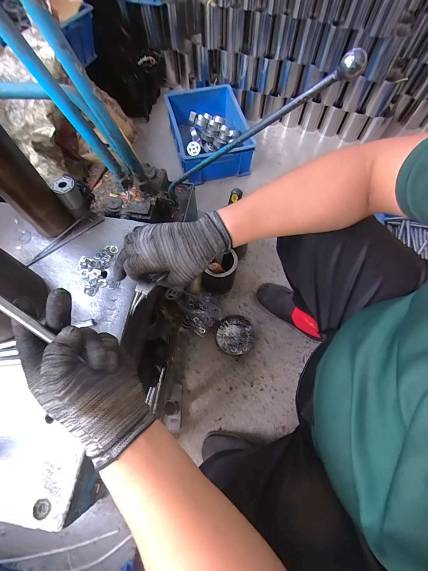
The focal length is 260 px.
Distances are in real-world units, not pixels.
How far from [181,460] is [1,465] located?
0.271 m

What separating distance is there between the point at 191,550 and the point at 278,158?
4.126 ft

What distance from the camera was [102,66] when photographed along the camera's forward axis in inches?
41.86

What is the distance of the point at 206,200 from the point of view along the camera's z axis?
1124 mm

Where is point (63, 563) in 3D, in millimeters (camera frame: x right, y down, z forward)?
(-366, 679, 640)

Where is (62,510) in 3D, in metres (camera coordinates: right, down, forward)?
(-0.187, 0.278, 0.324)

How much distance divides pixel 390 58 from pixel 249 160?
0.565 metres

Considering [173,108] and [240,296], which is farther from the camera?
[173,108]

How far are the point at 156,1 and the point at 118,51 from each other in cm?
25.6

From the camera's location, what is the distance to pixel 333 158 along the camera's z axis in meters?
0.365

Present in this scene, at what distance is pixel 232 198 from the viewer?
27.77 inches

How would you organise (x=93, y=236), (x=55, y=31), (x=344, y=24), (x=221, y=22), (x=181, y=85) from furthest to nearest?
(x=181, y=85) > (x=221, y=22) > (x=344, y=24) > (x=93, y=236) > (x=55, y=31)

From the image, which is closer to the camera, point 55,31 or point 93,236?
point 55,31

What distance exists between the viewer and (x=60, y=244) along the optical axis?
479 millimetres

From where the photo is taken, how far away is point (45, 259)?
467 mm

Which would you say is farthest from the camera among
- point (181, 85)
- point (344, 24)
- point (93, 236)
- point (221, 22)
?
point (181, 85)

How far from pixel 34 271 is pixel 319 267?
501 mm

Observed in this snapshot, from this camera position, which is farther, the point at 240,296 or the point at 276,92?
the point at 276,92

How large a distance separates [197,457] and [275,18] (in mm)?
1471

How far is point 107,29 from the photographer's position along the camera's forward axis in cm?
108.2

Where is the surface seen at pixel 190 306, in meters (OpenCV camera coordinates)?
(-0.075, 0.068, 0.843)

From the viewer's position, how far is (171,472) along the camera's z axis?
0.244 m

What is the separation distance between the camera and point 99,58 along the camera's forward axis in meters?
1.041
